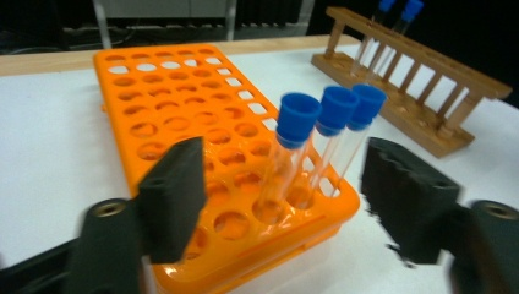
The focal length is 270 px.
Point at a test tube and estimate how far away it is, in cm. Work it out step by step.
Location: (300, 110)
Endpoints: (269, 154), (300, 163)
Size in pixels = √((300 - 269)² + (163 - 154)²) = 32 px
Real size ≈ 1.4 cm
Distance = focal length · real size / size in pixels = 270 · 1.4 / 32 = 11.8 cm
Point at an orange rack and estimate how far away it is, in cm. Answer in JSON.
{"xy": [179, 94], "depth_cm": 21.9}
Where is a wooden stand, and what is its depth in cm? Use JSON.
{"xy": [431, 129], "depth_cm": 31.2}
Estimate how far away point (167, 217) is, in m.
0.068
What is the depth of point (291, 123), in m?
0.101
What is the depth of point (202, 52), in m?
0.295
